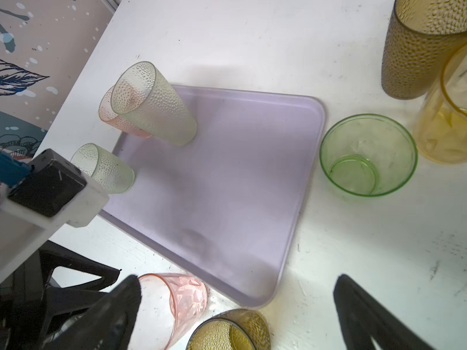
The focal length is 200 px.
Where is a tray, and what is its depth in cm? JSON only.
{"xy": [231, 182], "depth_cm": 29.5}
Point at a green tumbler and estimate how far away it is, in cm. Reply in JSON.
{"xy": [367, 154], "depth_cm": 22.9}
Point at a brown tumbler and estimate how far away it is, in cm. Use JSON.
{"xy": [425, 52], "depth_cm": 17.4}
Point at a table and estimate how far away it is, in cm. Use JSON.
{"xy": [383, 257], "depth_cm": 20.6}
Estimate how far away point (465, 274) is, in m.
0.181
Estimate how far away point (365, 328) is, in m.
0.073
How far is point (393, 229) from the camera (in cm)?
21.0
